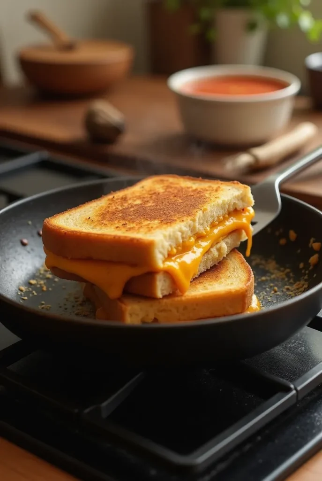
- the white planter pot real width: 7.8 centimetres
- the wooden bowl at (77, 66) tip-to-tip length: 13.1 centimetres
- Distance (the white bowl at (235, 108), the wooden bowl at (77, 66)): 27.0 centimetres
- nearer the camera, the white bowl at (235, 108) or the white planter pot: the white bowl
